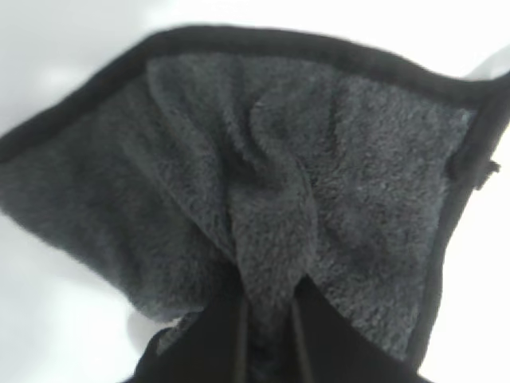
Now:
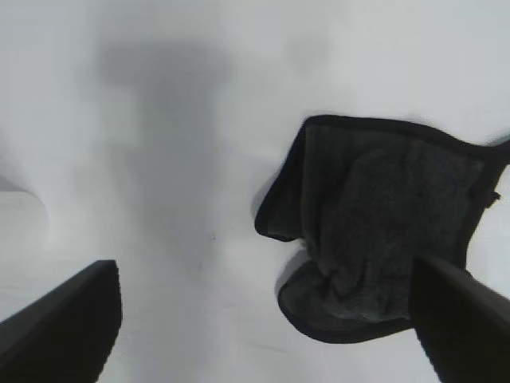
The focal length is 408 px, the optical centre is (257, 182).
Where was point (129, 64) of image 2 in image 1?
out of view
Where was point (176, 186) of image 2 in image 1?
out of view
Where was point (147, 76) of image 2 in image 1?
out of view
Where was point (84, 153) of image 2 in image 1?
out of view
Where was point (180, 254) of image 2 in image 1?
out of view
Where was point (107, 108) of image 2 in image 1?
out of view
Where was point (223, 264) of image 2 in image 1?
out of view
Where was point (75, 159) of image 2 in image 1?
out of view
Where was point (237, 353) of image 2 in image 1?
out of view
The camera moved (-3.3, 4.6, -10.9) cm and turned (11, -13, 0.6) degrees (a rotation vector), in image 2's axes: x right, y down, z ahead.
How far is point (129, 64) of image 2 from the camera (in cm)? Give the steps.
In image 1: out of view, so can't triangulate
Estimated depth ~ 29.4 cm
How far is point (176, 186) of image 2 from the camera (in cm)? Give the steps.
In image 1: out of view, so can't triangulate
Estimated depth ~ 29.0 cm
